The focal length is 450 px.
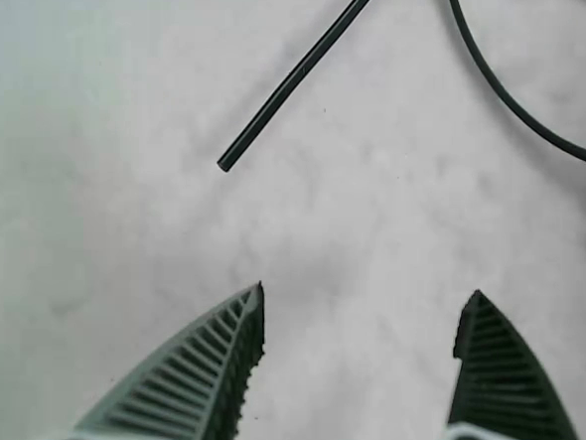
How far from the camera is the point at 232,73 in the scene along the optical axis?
0.163 meters

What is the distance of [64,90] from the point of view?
0.167 meters

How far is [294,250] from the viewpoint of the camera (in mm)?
158

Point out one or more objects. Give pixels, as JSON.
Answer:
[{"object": "curved cord", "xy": [499, 87]}]

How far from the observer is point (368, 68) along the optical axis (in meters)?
0.160

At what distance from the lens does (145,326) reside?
159 millimetres

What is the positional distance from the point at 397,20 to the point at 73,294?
0.152 meters

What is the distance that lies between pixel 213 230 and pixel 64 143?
0.066 meters

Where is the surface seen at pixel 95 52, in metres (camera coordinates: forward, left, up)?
(0.167, 0.074, 0.063)

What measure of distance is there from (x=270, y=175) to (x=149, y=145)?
0.046 meters

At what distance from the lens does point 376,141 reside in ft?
0.521

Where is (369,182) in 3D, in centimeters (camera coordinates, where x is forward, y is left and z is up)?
(15.8, -2.7, 1.3)

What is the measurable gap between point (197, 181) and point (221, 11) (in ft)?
0.208

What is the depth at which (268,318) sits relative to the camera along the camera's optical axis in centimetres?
15.7

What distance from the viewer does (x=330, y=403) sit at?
154 millimetres
